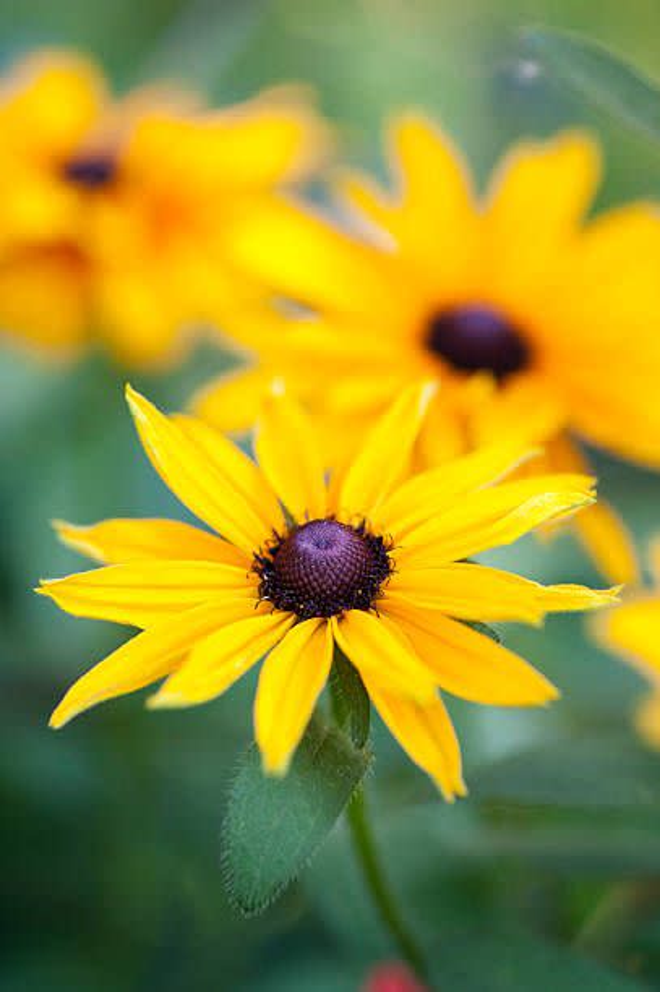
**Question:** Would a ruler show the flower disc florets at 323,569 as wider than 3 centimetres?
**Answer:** no

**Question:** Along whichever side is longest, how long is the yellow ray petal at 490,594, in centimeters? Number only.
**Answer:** 2.8

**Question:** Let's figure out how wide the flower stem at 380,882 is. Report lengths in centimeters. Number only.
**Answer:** 0.3

